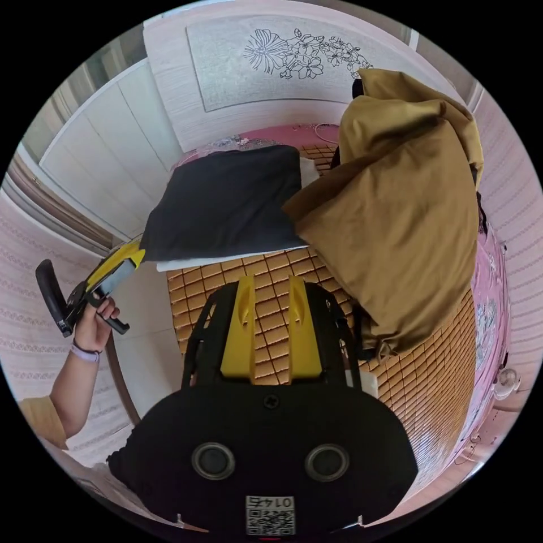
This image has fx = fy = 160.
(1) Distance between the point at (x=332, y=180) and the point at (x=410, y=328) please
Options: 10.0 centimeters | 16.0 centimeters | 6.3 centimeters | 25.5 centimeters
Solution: 25.5 centimeters
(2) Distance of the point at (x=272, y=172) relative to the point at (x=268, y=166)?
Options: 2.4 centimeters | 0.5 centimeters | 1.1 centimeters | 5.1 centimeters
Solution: 2.4 centimeters
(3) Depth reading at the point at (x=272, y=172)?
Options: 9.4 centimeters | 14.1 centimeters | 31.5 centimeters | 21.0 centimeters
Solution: 31.5 centimeters
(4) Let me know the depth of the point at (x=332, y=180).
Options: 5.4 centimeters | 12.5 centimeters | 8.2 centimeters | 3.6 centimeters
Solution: 12.5 centimeters
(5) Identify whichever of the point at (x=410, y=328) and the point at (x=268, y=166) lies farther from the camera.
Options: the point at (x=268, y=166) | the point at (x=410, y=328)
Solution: the point at (x=268, y=166)
